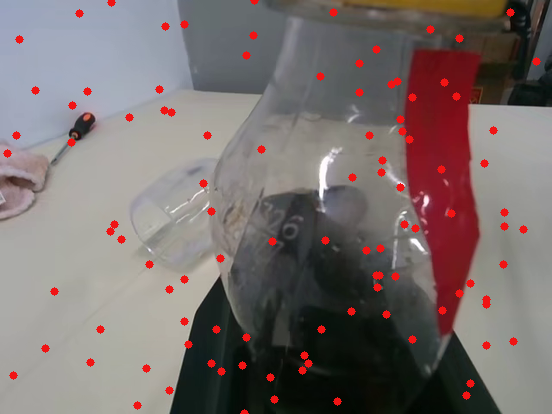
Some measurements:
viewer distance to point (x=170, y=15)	73 cm
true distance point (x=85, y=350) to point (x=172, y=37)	73 cm
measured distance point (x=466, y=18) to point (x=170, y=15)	81 cm
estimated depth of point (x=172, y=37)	75 cm
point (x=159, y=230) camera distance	27 cm
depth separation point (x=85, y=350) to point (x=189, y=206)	6 cm
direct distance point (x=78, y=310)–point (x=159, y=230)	8 cm
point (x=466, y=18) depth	7 cm
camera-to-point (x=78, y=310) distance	24 cm
